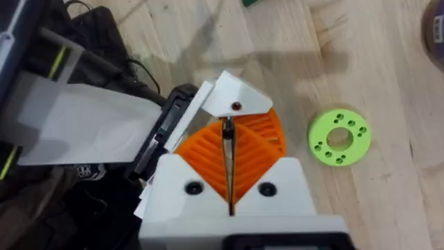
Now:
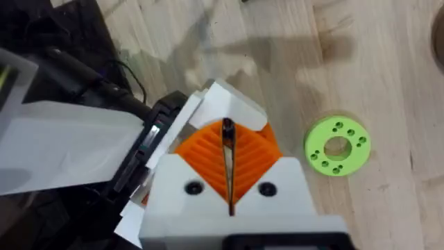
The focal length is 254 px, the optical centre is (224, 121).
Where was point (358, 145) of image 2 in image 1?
[359, 135]
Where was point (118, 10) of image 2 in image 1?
[131, 18]
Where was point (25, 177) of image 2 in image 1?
[64, 149]
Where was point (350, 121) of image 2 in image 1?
[350, 112]
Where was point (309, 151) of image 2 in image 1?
[313, 142]
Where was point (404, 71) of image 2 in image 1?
[398, 64]
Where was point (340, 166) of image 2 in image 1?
[343, 156]
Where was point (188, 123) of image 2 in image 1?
[201, 108]
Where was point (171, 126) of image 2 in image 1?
[186, 111]
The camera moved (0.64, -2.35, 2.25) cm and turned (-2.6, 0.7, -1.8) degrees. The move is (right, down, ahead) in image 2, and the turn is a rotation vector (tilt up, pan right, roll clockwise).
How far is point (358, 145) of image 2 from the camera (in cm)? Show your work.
Same point in image 1: (359, 135)
Lens distortion: small
Corrected for the turn = (359, 135) rotated by (2.6, -0.7, 1.8) degrees = (354, 128)
Disparity in y = 128 - 145 = -17 px
Pixels from centre = 128 - 121 = 7 px
Depth = (focal length * move down - pixels from centre * move ahead) / disparity = (254 * (-2.35) - 7 * 2.25) / (-17) = (-596.9 - 15.75) / (-17) = -612.65 / (-17) = 36.0 cm
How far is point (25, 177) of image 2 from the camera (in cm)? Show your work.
Same point in image 1: (64, 149)
Lens distortion: small
Corrected for the turn = (64, 149) rotated by (2.6, -0.7, 1.8) degrees = (60, 132)
Disparity in y = 132 - 177 = -45 px
Pixels from centre = 132 - 121 = 11 px
Depth = (focal length * move down - pixels from centre * move ahead) / disparity = (254 * (-2.35) - 11 * 2.25) / (-45) = (-596.9 - 24.75) / (-45) = -621.65 / (-45) = 13.8 cm
